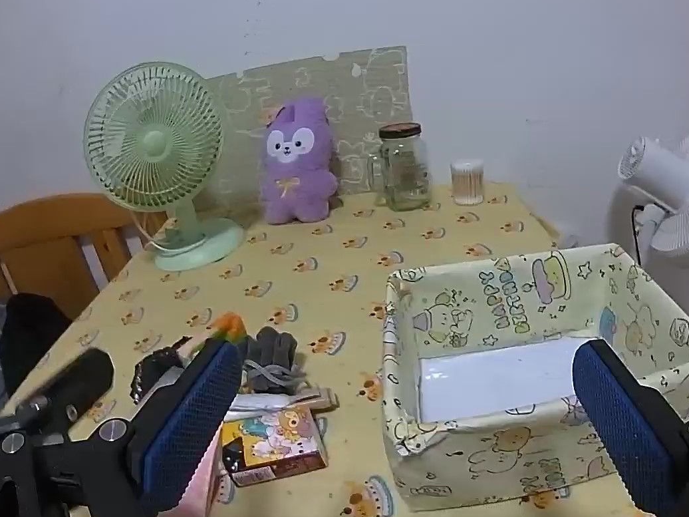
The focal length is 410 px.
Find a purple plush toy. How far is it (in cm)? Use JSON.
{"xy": [300, 181], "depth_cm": 68.2}
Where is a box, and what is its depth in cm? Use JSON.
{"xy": [543, 299], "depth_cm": 32.3}
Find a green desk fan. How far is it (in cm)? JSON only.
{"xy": [151, 128], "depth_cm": 46.6}
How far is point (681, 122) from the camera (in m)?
0.787
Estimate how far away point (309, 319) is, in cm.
43.9
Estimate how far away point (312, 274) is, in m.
0.532
